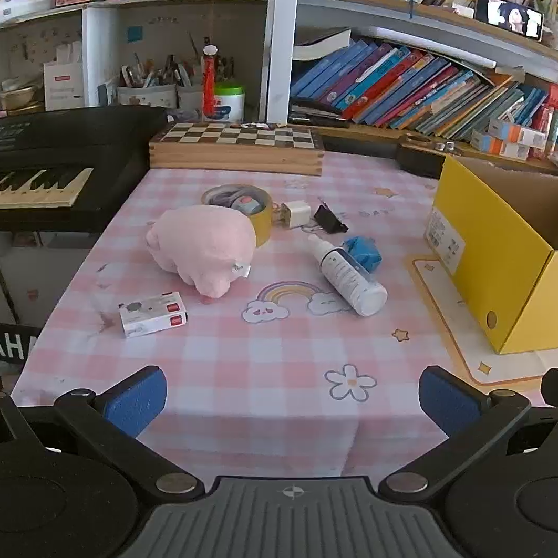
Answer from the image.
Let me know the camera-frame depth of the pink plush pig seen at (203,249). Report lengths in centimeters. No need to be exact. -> Maybe 32 cm.
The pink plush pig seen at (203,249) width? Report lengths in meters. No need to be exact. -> 0.08 m or so.
